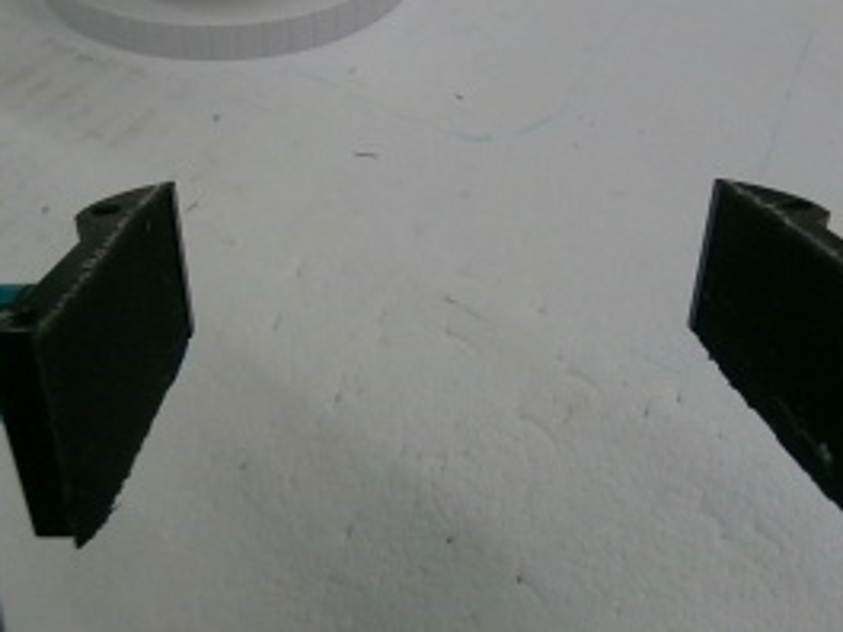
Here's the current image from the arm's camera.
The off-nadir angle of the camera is 36 degrees.
